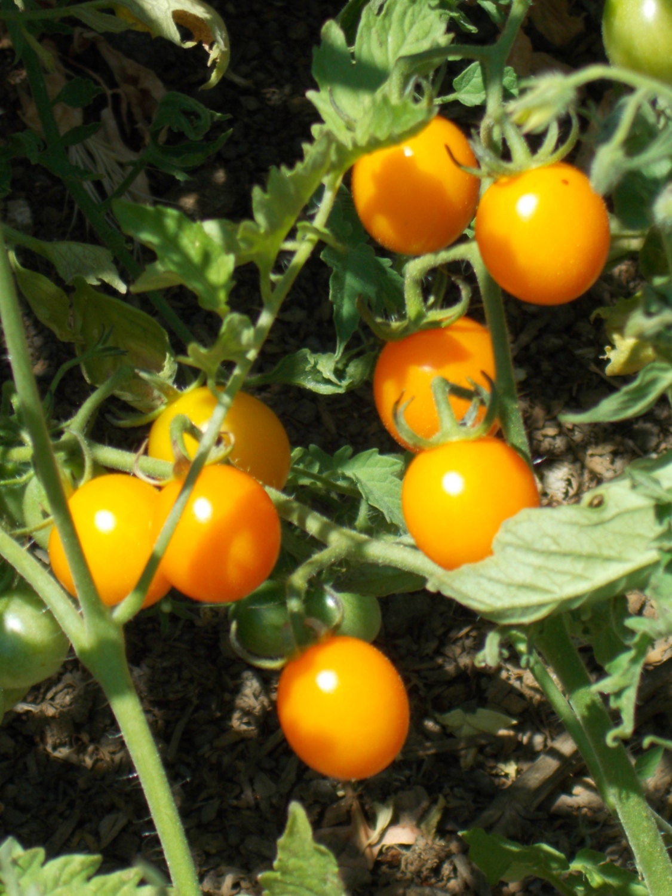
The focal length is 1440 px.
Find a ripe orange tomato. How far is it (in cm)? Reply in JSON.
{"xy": [342, 709], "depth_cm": 28.2}
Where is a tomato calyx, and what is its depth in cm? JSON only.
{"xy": [448, 414], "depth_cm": 27.7}
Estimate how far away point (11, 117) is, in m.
0.401
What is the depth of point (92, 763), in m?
0.376
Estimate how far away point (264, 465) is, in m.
0.303
